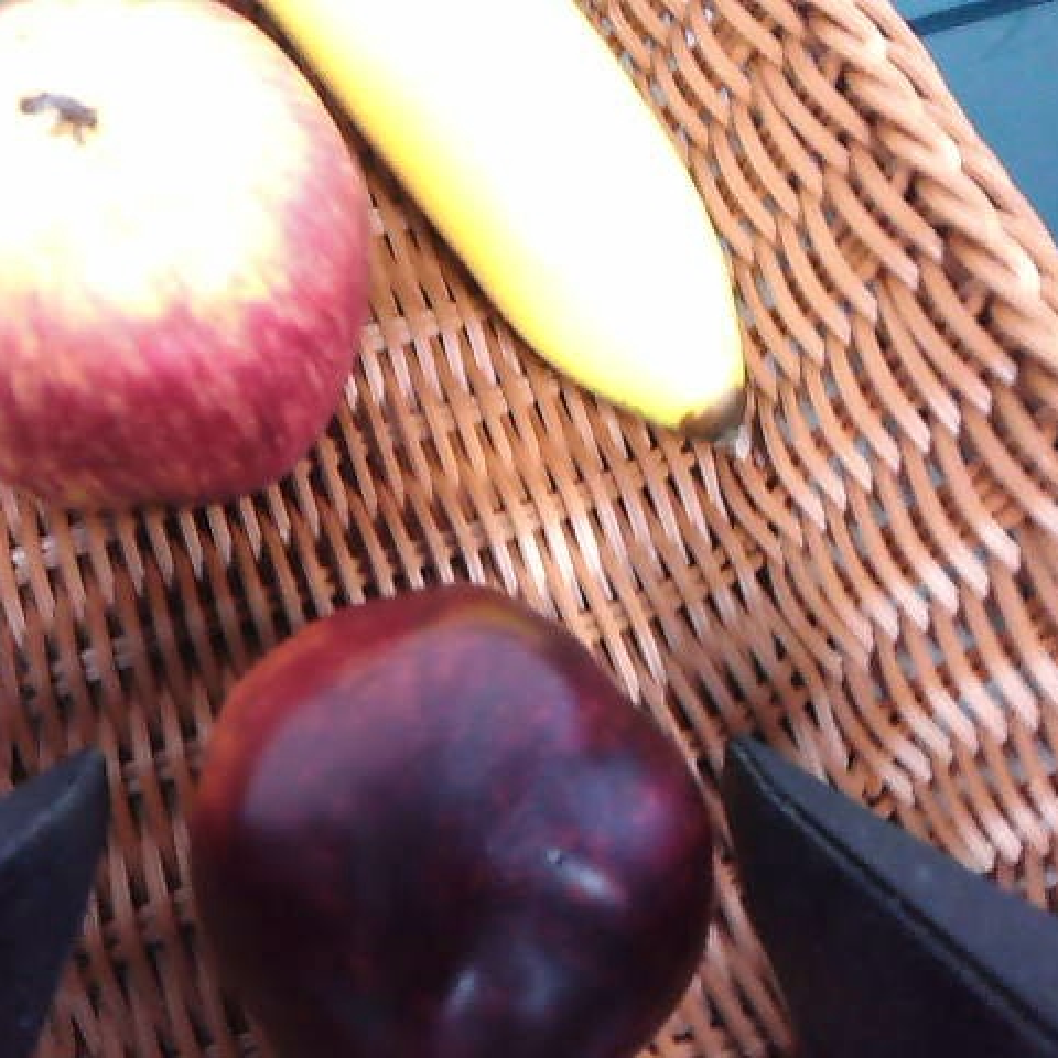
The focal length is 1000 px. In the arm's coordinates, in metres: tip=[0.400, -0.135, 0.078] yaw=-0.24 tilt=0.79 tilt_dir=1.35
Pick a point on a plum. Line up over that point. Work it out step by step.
Plum: pixel (448, 829)
Where the gripper would land: (428, 770)
Gap right in the image ≈ 0.002 m
Gap up in the image ≈ -0.010 m
Image right, in the arm's axes = (cos(yaw), sin(yaw)) = (cos(-0.24), sin(-0.24)) = (0.971, -0.238)
Image up, in the arm's axes = (-sin(yaw), cos(yaw)) = (0.238, 0.971)
Move = gap right · image right + gap up · image up = 0.002 · (0.971, -0.238) + (-0.010) · (0.238, 0.971) = (0.000, -0.010) m
Goal = tip + move = (0.400, -0.135) + (0.000, -0.010) = (0.400, -0.145) m
Length of the move = √(0.000² + (-0.010)²) = 0.010 m
Lined up before the move (within 0.02 m)? 0.010 < 0.02, so yes
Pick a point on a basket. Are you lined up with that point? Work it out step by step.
Basket: pixel (935, 441)
Where the gripper would land: (428, 770)
Gap right in the image ≈ 0.074 m
Gap up in the image ≈ 0.048 m
Image right, in the arm's axes = (cos(yaw), sin(yaw)) = (cos(-0.24), sin(-0.24)) = (0.971, -0.238)
Image up, in the arm's axes = (-sin(yaw), cos(yaw)) = (0.238, 0.971)
Move = gap right · image right + gap up · image up = 0.074 · (0.971, -0.238) + 0.048 · (0.238, 0.971) = (0.083, 0.029) m
Goal = tip + move = (0.400, -0.135) + (0.083, 0.029) = (0.483, -0.106) m
Length of the move = √(0.083² + 0.029²) = 0.088 m
Lined up (within 0.02 m)? 0.088 ≥ 0.02, so no
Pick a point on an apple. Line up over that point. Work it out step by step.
Apple: pixel (106, 243)
Where the gripper would land: (428, 770)
Gap right in the image ≈ -0.038 m
Gap up in the image ≈ 0.058 m
Image right, in the arm's axes = (cos(yaw), sin(yaw)) = (cos(-0.24), sin(-0.24)) = (0.971, -0.238)
Image up, in the arm's axes = (-sin(yaw), cos(yaw)) = (0.238, 0.971)
Move = gap right · image right + gap up · image up = -0.038 · (0.971, -0.238) + 0.058 · (0.238, 0.971) = (-0.023, 0.065) m
Goal = tip + move = (0.400, -0.135) + (-0.023, 0.065) = (0.377, -0.070) m
Length of the move = √((-0.023)² + 0.065²) = 0.069 m
Lined up before the move (within 0.02 m)? 0.069 ≥ 0.02, so no
